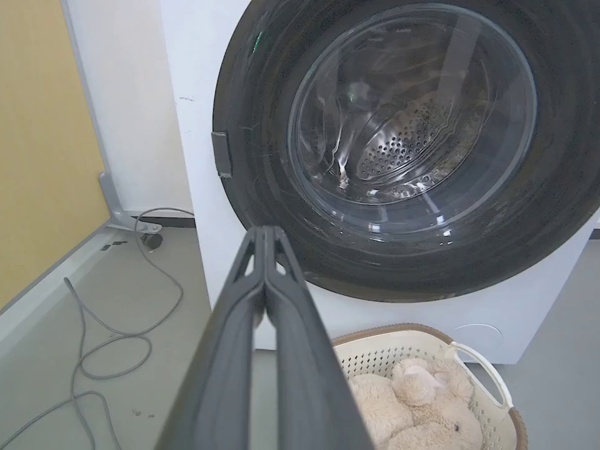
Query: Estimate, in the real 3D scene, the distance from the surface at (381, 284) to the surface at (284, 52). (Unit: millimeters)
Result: 350 millimeters
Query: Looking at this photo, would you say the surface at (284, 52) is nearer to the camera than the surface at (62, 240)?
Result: Yes
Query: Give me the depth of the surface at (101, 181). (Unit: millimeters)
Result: 978 millimeters
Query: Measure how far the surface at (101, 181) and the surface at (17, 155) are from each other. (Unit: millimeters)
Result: 302 millimeters
